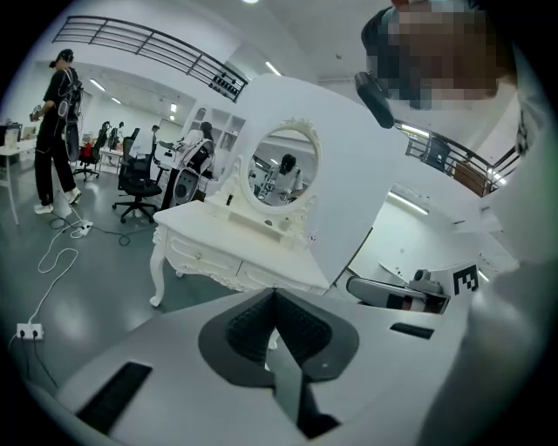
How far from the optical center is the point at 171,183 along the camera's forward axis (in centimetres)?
142.1

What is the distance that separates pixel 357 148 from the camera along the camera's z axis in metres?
0.963

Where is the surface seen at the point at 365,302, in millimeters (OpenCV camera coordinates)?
(106, 95, 124)

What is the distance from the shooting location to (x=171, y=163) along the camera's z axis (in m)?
1.393

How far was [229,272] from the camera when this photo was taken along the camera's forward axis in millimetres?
627

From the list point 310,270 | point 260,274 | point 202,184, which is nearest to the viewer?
point 260,274

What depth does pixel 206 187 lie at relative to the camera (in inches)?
72.20

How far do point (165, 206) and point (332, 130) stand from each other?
2.266 meters

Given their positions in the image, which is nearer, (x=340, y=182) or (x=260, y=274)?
(x=260, y=274)

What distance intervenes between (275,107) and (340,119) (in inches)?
43.47

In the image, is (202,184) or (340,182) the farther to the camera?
(202,184)

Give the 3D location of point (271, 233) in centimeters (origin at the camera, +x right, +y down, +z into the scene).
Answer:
(-3.2, 7.8, 88.9)

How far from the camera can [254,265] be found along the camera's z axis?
61.4cm

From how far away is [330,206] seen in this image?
39.54 inches

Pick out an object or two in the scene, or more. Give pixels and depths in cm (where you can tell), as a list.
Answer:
- oval mirror [285,170]
- dressing table [234,252]: 58.2 cm

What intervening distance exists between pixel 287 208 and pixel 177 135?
3.232 metres

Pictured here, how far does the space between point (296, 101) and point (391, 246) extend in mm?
3731

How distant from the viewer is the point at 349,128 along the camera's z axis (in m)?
1.018
